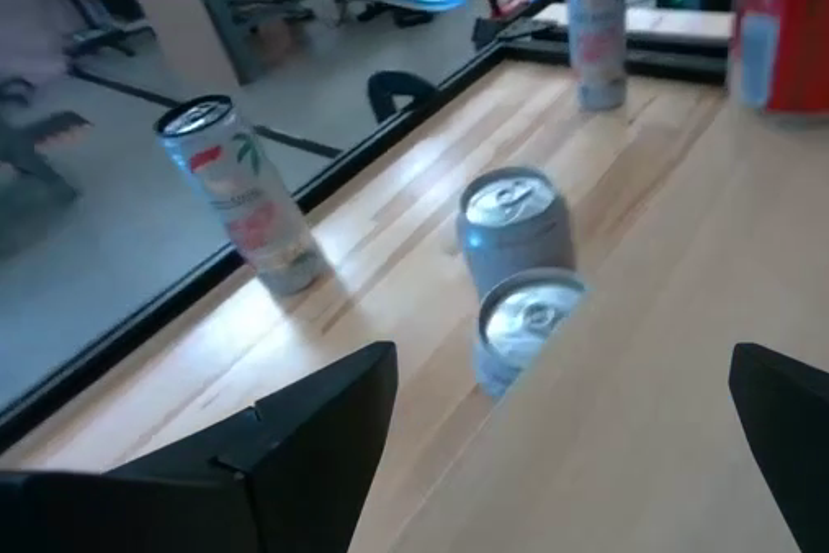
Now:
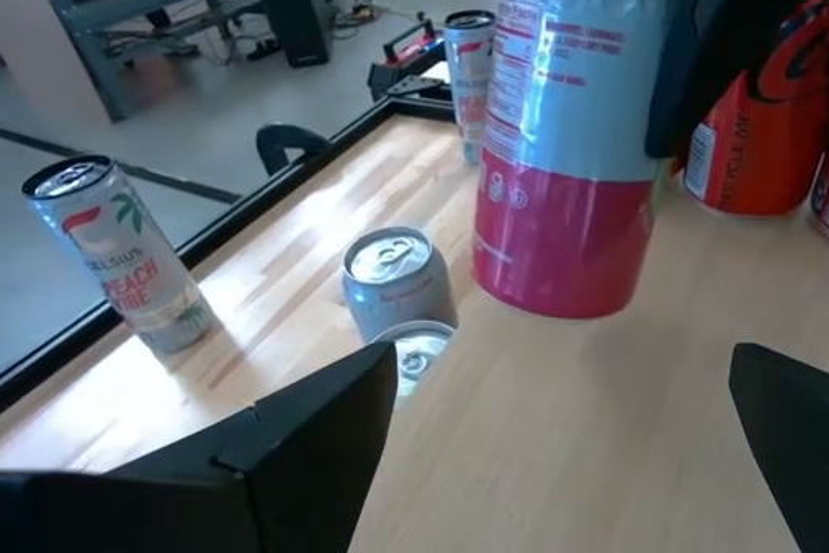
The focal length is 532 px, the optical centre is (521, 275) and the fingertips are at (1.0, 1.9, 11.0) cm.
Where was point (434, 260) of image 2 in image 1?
[557, 203]
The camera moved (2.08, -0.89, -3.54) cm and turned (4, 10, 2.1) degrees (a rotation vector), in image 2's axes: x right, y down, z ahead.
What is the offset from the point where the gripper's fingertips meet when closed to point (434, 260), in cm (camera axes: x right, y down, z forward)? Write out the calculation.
Same point in image 1: (557, 203)
Lens distortion: small
Without the rotation = (557, 203) rotated by (-4, -10, -2.1) degrees = (462, 241)
Parallax in x = 462 - 434 = 28 px
Pixels from centre = 462 - 521 = -59 px
Depth = (focal length * move right - pixels from centre * move ahead) / parallax = (532 * 2.08 - (-59) * (-3.54)) / 28 = (1106.56 - 208.86) / 28 = 897.7 / 28 = 32.1 cm
Right of the camera = (x - centre x) * depth / focal length = (434 - 521) * 32.1 / 532 = -5.2 cm
Down from the camera = (y - centre y) * depth / focal length = (260 - 275) * 32.1 / 532 = -0.9 cm
Offset = (right, down, depth) - fingertips = (-5.2, -0.9, 32.1) - (1.0, 1.9, 11.0) = (-6.2, -2.8, 21.1) cm
Between the fingers? no
